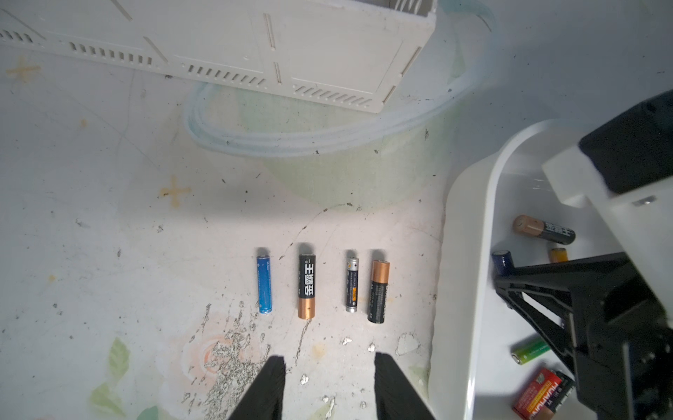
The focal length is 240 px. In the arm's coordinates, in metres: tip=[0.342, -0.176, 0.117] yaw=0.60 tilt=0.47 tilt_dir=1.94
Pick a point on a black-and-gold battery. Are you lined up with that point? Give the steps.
Black-and-gold battery: at (379, 266)
Spot straight below the gripper: (316, 287)
Gap right in the image ≈ 0.052 m
Gap up in the image ≈ 0.015 m
Image right, in the arm's axes = (cos(yaw), sin(yaw)) = (cos(0.60), sin(0.60)) = (0.825, 0.565)
Image up, in the arm's axes = (-sin(yaw), cos(yaw)) = (-0.565, 0.825)
Move = gap right * image right + gap up * image up = 0.052 * (0.825, 0.565) + 0.015 * (-0.565, 0.825) = (0.034, 0.042) m
Target = tip + move = (0.342, -0.176) + (0.034, 0.042) = (0.376, -0.134) m
Distance to move = sqrt(0.034^2 + 0.042^2) = 0.054 m
Lined up (within 0.02 m)? 0.054 >= 0.02, so no
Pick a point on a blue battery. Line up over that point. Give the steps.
Blue battery: at (263, 260)
Spot straight below the gripper: (316, 287)
Gap right in the image ≈ -0.043 m
Gap up in the image ≈ 0.022 m
Image right, in the arm's axes = (cos(yaw), sin(yaw)) = (cos(0.60), sin(0.60)) = (0.825, 0.565)
Image up, in the arm's axes = (-sin(yaw), cos(yaw)) = (-0.565, 0.825)
Move = gap right * image right + gap up * image up = -0.043 * (0.825, 0.565) + 0.022 * (-0.565, 0.825) = (-0.048, -0.006) m
Target = tip + move = (0.342, -0.176) + (-0.048, -0.006) = (0.294, -0.182) m
Distance to move = sqrt((-0.048)^2 + (-0.006)^2) = 0.048 m
Lined up before the move (within 0.02 m)? 0.048 >= 0.02, so no
